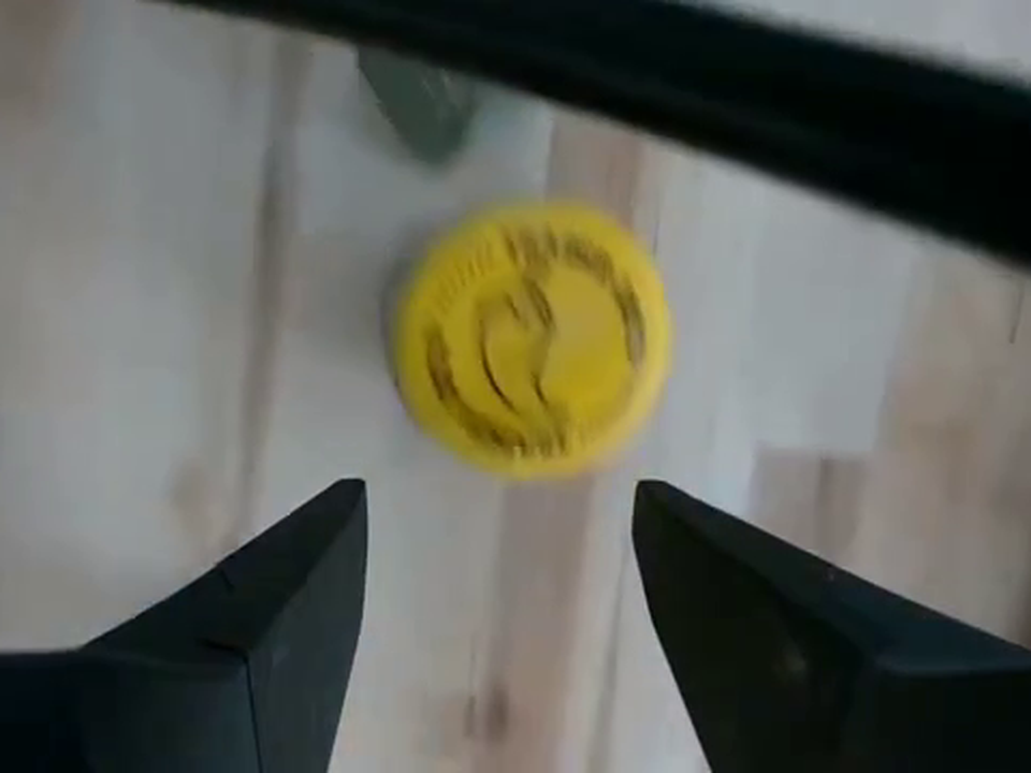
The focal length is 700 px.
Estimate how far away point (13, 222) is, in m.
0.206
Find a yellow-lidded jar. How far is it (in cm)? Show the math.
Position in the image: (531, 340)
Opposite edges: (394, 352), (670, 329)
Size in pixels = √((670 - 394)² + (352 - 329)²) = 277 px
Real size ≈ 4.8 cm
Distance = focal length · real size / size in pixels = 700 · 4.8 / 277 = 12.1 cm
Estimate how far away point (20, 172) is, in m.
0.205
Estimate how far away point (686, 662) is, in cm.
8.8
